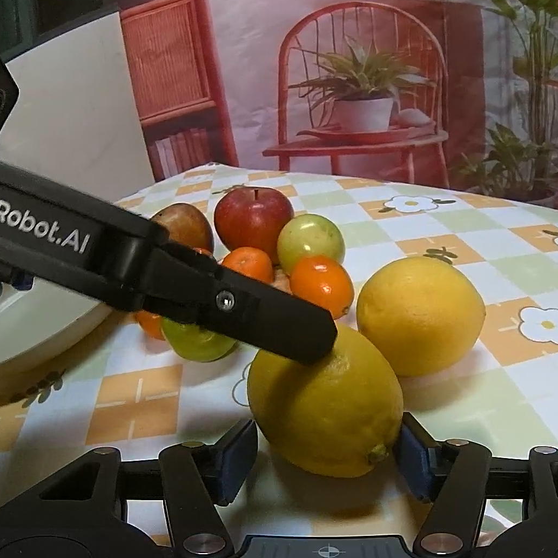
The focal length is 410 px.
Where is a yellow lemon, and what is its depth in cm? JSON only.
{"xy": [331, 417], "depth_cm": 12.0}
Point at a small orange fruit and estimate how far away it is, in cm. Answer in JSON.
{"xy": [250, 262], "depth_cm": 27.8}
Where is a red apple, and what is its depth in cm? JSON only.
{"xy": [250, 215], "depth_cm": 29.5}
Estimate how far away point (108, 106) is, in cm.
102.6
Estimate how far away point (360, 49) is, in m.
0.802
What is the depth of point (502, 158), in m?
1.008
